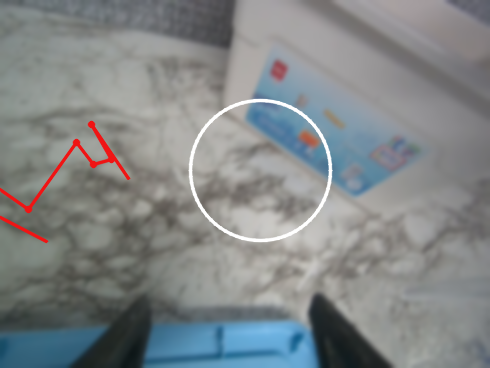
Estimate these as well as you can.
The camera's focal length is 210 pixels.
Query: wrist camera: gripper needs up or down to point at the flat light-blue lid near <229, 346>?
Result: Down
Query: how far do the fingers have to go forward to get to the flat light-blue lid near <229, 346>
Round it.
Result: About 0.04 m
